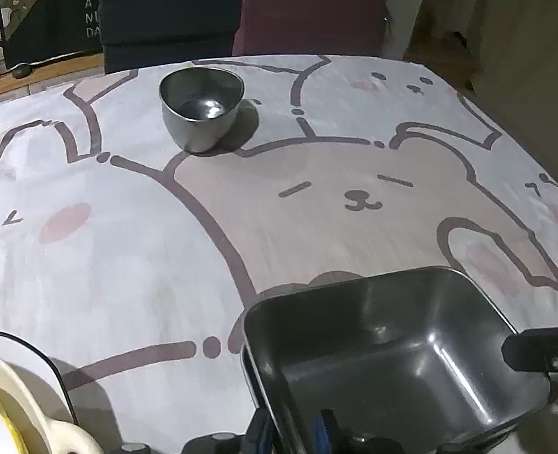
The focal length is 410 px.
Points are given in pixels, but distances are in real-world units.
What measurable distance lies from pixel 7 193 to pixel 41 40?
1823 mm

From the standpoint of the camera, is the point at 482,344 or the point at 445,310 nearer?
the point at 482,344

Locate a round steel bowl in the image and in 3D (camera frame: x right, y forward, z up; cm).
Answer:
(202,107), at (-8.4, 44.0, 13.5)

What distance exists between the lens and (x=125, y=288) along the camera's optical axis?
27.4cm

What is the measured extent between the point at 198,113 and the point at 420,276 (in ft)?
1.015

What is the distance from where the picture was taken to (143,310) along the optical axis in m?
0.263

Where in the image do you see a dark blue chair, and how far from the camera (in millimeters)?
[170,3], 980 millimeters

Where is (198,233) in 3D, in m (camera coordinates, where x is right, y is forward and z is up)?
(-0.062, 0.317, -0.004)

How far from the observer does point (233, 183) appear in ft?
1.197

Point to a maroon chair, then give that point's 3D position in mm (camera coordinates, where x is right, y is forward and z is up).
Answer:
(309, 3), at (128, 1750, 1077)

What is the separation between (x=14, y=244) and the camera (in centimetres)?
29.2

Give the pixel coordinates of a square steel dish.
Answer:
(385, 355)

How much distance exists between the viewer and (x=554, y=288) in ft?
1.069

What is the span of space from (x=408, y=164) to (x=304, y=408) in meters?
0.302

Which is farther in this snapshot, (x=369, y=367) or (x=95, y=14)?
(x=95, y=14)

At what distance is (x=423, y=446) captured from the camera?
0.189 m

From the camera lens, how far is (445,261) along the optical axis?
32.6 centimetres

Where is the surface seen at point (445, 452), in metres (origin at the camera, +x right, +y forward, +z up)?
(0.040, 0.082, -0.052)

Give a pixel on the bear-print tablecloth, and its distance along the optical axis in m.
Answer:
(132, 251), 0.298 m

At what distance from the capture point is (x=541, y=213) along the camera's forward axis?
0.408 meters

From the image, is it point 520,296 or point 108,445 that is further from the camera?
point 520,296

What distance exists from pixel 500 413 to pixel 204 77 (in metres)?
0.416
